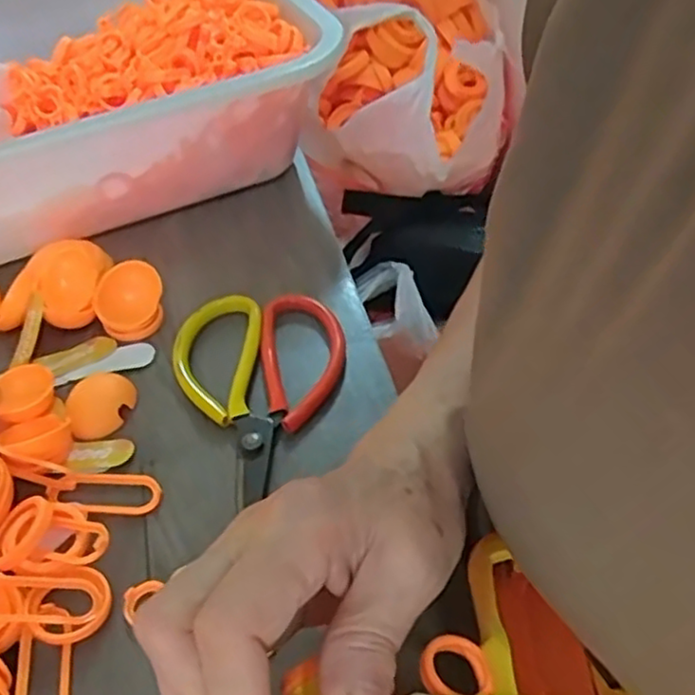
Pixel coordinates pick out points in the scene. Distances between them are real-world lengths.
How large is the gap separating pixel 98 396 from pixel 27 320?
7.5 cm

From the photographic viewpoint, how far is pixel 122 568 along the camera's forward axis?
29.5 cm

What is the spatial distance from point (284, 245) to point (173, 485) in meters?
0.190

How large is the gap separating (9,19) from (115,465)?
1.385 ft

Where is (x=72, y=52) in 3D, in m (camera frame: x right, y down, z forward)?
(-0.194, -0.206, 0.503)

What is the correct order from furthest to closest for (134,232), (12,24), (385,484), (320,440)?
(12,24) > (134,232) > (320,440) > (385,484)

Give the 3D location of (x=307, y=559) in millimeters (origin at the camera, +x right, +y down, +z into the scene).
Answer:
(-11, 57, 184)

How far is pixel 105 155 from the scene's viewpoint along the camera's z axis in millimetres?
412

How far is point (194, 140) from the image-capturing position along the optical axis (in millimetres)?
437

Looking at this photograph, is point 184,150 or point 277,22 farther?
point 277,22

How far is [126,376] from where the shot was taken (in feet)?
1.226

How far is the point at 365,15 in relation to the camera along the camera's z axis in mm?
702

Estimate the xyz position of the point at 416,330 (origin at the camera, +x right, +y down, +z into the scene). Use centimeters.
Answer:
(5.4, -1.2, 57.4)

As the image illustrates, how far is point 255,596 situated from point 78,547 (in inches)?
5.90

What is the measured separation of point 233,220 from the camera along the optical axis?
48.0cm

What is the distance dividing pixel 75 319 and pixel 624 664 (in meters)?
0.327

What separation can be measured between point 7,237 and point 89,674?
28.5 cm

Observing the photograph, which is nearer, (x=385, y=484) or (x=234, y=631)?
(x=234, y=631)

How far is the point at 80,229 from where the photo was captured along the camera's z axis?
1.492ft

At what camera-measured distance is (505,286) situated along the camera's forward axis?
8.48 inches

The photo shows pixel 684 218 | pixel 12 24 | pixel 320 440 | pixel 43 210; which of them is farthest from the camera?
pixel 12 24

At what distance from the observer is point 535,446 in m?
0.196

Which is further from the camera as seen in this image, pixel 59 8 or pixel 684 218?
pixel 59 8
